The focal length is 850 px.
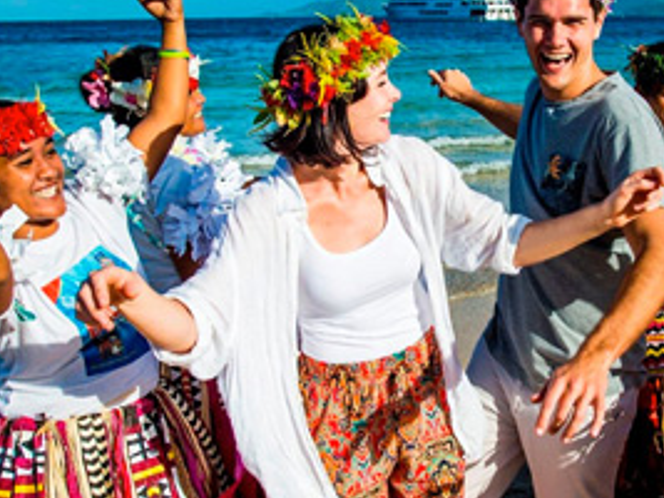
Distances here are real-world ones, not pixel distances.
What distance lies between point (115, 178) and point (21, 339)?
0.58 metres

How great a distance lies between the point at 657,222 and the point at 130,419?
5.46 ft

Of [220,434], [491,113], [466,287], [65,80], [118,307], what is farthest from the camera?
[65,80]

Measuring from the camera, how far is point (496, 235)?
2468 millimetres

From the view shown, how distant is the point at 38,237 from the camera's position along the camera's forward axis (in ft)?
8.71

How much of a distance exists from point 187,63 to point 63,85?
21.4 metres

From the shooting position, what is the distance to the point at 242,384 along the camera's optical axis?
233 centimetres

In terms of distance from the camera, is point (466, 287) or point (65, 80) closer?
point (466, 287)

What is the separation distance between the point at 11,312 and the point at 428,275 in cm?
114

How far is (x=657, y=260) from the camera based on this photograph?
2241mm

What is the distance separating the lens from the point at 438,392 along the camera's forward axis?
8.43 ft

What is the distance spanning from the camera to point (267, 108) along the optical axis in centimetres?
236

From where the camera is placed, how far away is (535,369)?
2632 mm

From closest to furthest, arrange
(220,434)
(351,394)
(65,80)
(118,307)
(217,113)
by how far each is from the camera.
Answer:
1. (118,307)
2. (351,394)
3. (220,434)
4. (217,113)
5. (65,80)

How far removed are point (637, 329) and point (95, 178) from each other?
1.73 m

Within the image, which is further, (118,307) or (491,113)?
(491,113)

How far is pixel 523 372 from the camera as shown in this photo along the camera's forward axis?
268cm

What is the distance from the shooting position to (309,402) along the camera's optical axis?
8.11 feet

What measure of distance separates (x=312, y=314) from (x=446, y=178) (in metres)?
0.56

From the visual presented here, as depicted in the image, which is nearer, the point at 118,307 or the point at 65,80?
the point at 118,307

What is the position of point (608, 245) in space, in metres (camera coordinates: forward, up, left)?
(2.52, 0.01, -0.85)

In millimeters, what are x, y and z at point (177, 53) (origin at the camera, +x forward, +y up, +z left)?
(3132, 683, 523)

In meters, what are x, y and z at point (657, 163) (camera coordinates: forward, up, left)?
(2.41, 0.25, -0.96)
